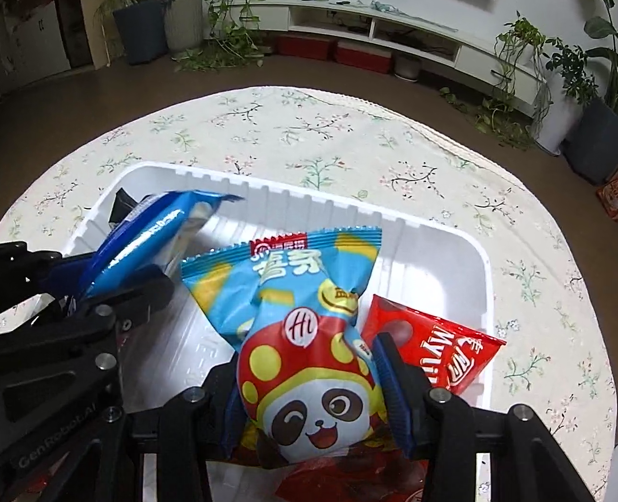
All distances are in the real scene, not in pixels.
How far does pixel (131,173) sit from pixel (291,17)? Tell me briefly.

Going straight from pixel (291,17) to pixel (131,173) covers 5.8 ft.

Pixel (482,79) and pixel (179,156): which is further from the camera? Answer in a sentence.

Checking pixel (482,79) against pixel (179,156), the farther from the camera turns out to be pixel (482,79).

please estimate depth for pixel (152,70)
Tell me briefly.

The range from the camera to pixel (152,70) is 5.3 ft.

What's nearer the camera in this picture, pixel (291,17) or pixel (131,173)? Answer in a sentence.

Comparing pixel (291,17) and pixel (131,173), the smaller distance from the camera belongs to pixel (131,173).

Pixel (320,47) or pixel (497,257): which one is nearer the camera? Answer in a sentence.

From the camera's viewpoint, the closer of pixel (320,47) and pixel (497,257) is pixel (497,257).

